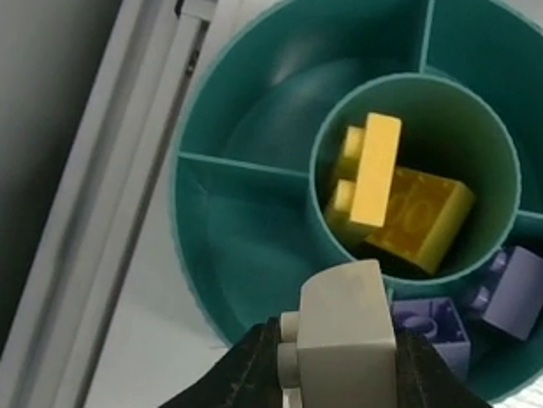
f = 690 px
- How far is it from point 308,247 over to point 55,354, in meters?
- 0.133 m
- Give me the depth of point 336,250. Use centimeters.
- 20.1 cm
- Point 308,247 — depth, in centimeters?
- 28.5 cm
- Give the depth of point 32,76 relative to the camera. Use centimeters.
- 39.5 cm
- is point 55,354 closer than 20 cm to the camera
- no
